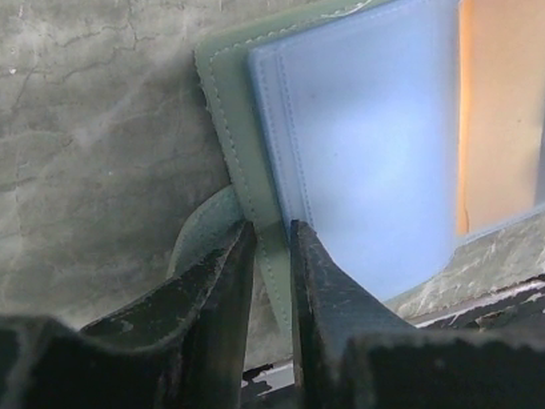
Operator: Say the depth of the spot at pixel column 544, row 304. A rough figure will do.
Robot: About 247 mm.
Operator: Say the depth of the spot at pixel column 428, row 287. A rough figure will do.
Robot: About 204 mm.
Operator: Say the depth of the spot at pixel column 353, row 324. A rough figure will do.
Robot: About 79 mm.
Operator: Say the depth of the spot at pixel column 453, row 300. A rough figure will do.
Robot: About 216 mm.
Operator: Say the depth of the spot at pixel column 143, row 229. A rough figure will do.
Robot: About 141 mm.
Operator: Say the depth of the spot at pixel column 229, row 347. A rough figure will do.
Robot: About 94 mm.
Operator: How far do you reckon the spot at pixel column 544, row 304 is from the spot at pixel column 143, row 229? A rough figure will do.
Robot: About 200 mm.
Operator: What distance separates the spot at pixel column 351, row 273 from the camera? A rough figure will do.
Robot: About 170 mm.
